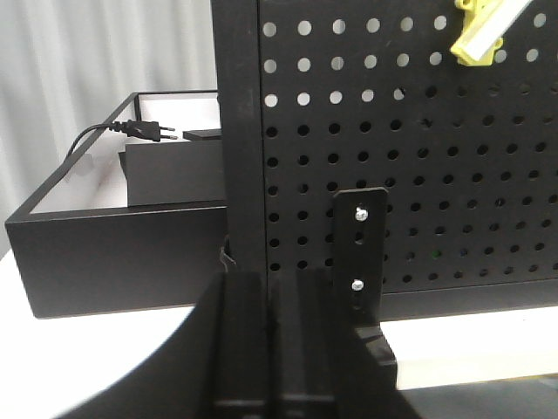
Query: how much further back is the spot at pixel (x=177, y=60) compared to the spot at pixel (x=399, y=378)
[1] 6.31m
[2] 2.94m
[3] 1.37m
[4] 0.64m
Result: 4
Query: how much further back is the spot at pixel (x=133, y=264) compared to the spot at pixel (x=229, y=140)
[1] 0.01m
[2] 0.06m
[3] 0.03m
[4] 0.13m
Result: 2
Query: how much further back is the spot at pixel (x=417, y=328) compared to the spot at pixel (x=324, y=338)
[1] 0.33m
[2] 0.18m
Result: 2
